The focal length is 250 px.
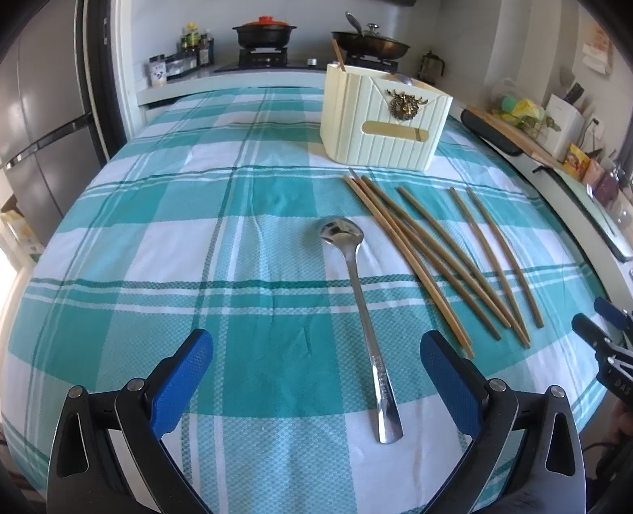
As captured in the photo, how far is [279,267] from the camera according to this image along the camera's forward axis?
19.5 centimetres

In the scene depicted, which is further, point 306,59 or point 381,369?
point 306,59

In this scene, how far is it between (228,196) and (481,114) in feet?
2.376

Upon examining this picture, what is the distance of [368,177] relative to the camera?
297 mm

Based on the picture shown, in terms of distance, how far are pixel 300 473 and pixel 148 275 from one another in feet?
0.610

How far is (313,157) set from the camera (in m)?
0.319

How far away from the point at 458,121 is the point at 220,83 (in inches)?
29.43

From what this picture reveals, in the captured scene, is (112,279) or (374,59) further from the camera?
(374,59)

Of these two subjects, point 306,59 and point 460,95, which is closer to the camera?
point 460,95

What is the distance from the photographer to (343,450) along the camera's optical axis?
11.0cm

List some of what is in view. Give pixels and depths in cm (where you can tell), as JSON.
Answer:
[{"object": "cream utensil holder", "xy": [381, 118], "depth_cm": 26.6}, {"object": "steel spoon", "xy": [359, 299], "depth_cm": 18.1}, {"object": "fridge", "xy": [30, 114]}, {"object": "pot", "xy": [262, 32]}]

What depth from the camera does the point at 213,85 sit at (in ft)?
1.856

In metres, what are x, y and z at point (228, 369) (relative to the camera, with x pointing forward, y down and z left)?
(0.138, 0.070, 0.055)

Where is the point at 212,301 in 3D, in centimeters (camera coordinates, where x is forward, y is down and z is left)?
(16.8, 3.2, 7.6)

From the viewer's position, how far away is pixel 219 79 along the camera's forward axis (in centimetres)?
55.7

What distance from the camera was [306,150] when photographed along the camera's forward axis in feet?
1.092

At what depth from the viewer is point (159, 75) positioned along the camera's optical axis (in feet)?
1.733

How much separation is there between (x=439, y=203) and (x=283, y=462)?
30.8 cm
